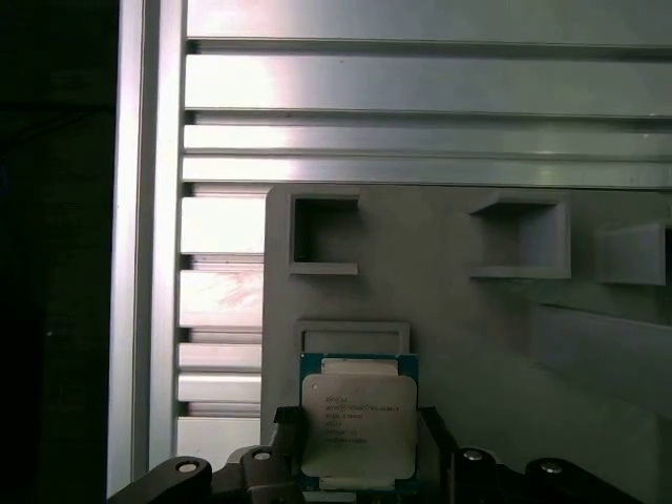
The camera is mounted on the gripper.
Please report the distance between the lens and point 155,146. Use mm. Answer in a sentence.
Point 155,146 lies at roughly 229 mm from the camera.
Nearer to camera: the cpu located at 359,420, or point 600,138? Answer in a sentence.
Of the two, the cpu located at 359,420 and point 600,138, the one nearest the camera is the cpu located at 359,420.
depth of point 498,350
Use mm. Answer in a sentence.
Judging by eye, point 498,350 is 219 mm from the camera.
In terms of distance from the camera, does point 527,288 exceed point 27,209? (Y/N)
N.
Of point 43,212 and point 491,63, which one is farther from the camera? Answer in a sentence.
Checking point 491,63 against point 43,212, the farther from the camera turns out to be point 43,212.
